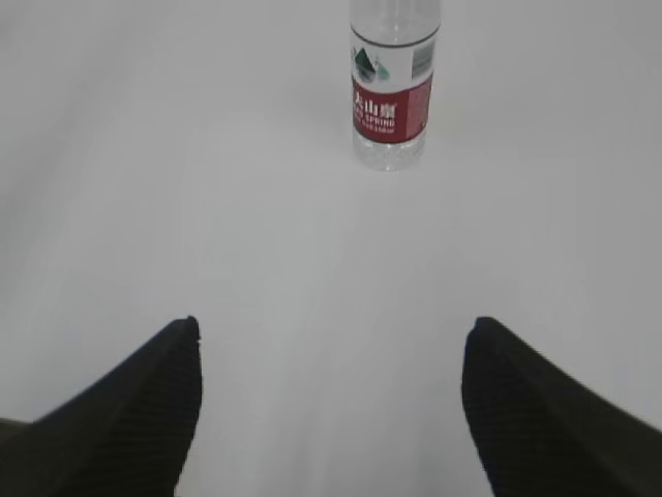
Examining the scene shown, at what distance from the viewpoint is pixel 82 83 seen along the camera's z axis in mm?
521

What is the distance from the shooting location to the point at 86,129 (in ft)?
1.583

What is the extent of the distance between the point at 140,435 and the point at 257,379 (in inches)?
10.35

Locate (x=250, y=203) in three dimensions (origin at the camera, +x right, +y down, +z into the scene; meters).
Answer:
(-0.069, -0.022, 0.423)

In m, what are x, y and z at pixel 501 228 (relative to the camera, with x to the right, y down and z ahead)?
(0.131, -0.002, 0.396)

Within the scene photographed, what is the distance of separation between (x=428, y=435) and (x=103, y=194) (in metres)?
0.324

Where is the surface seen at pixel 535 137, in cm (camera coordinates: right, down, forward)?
(17.7, -8.2, 44.9)

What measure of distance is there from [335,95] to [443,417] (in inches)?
12.25

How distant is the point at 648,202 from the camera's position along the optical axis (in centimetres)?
40.2

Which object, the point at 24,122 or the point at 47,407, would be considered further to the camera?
the point at 24,122

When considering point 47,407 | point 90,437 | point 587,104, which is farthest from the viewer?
point 587,104

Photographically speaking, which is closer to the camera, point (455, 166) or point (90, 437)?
point (90, 437)

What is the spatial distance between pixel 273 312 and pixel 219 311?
39 mm

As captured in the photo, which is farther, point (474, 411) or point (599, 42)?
point (599, 42)

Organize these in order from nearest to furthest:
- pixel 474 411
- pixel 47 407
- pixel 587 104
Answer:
1. pixel 474 411
2. pixel 47 407
3. pixel 587 104

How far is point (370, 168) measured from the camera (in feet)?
1.440

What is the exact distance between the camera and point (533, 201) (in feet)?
1.343

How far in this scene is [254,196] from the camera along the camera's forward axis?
0.427m

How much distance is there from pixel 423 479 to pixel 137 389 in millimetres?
259

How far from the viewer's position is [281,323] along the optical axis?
360 mm

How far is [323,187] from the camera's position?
43.0 cm

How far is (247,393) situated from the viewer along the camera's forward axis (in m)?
0.333

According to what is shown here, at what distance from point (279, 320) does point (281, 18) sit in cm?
36.5
